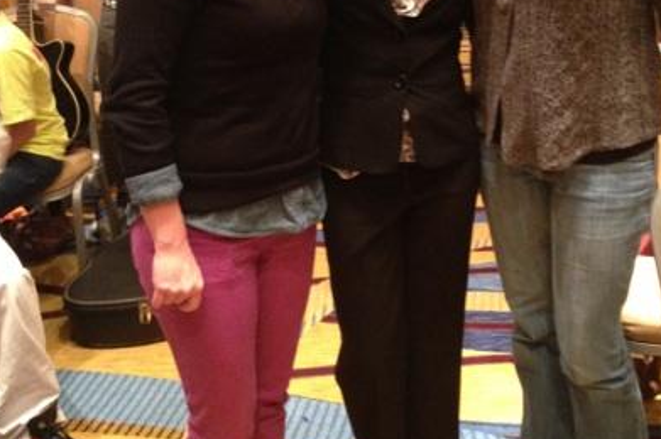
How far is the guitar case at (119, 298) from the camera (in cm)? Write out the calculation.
Opposite edges: (100, 243), (136, 346)
Physical size: about 32.7 cm
Size in pixels = sqrt((136 - 100)^2 + (346 - 243)^2) = 109 px
Focal length: about 910 px
Depth = focal length * physical size / size in pixels = 910 * 32.7 / 109 = 273.0 cm
